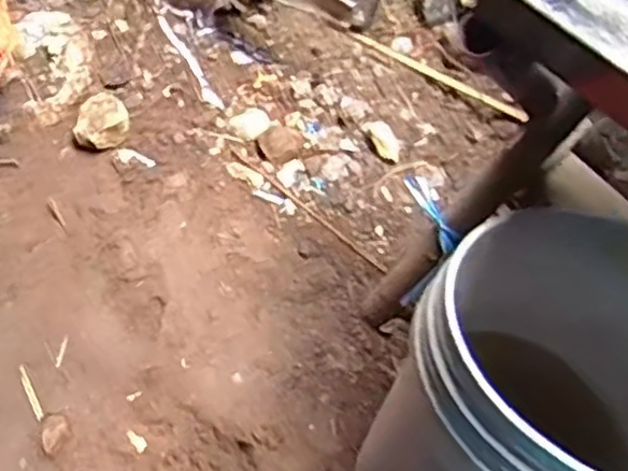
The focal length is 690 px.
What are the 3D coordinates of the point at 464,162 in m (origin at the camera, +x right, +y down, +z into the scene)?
(0.246, -0.130, 1.289)

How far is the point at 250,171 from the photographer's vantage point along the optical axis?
1181 millimetres

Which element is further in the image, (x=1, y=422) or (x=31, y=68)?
(x=31, y=68)

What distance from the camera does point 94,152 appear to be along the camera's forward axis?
46.17 inches

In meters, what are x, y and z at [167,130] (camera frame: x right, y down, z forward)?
(-0.269, -0.190, 1.209)

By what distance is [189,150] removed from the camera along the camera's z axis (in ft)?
3.865

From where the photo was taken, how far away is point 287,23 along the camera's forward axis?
1413 mm

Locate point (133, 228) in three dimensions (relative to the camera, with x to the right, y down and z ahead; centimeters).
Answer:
(-29.1, -1.1, 106.8)

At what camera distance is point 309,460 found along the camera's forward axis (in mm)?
951

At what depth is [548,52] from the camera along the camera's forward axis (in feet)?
2.053

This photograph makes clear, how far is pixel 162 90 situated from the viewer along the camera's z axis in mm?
1277

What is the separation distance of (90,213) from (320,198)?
1.274 ft

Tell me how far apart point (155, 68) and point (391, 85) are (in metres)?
0.449

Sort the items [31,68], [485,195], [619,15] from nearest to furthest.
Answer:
[619,15]
[485,195]
[31,68]

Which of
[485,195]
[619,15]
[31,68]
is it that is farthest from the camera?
[31,68]

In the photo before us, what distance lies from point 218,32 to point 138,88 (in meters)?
0.214

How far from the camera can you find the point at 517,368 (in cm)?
84.1

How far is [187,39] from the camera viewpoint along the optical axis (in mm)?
1346

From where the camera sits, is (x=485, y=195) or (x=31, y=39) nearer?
(x=485, y=195)

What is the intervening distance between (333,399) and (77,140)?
0.612 metres

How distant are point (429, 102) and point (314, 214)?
0.341 metres

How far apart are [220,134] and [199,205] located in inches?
7.32
